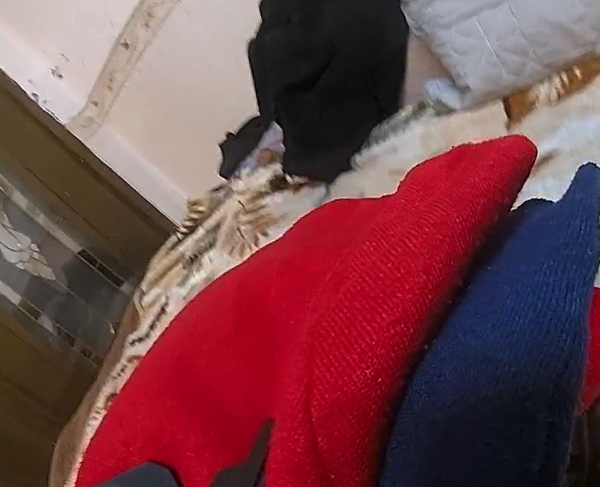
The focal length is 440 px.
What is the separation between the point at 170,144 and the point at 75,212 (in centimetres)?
37.6

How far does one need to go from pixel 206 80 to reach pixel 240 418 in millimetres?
1129

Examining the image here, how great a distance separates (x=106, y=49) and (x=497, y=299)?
139.2 centimetres

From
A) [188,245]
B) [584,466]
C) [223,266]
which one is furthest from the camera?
[188,245]

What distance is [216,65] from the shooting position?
106.8 cm

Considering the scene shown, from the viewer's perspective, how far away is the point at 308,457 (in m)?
0.072

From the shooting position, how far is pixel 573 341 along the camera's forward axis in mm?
65

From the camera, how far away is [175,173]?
144.0 centimetres

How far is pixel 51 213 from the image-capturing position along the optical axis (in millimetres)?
1226

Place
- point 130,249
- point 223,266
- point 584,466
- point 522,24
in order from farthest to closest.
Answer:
point 130,249, point 223,266, point 522,24, point 584,466

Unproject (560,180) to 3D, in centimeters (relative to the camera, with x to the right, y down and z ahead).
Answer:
(18.2, -5.2, 26.9)

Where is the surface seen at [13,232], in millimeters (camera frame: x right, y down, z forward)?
(-885, -72, 1129)

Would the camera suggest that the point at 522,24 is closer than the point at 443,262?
No

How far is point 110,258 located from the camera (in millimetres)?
1319

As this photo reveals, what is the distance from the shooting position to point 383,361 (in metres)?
0.074

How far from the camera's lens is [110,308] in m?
1.269

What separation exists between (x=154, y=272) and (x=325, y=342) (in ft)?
2.849

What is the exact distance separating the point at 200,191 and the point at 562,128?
50.65 inches

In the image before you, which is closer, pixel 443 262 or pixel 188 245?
pixel 443 262

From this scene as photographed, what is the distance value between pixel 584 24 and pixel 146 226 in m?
1.381

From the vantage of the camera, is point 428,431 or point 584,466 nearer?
point 428,431

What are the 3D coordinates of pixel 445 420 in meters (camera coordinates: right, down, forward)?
(0.025, 0.030, 0.067)

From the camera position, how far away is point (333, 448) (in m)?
0.071
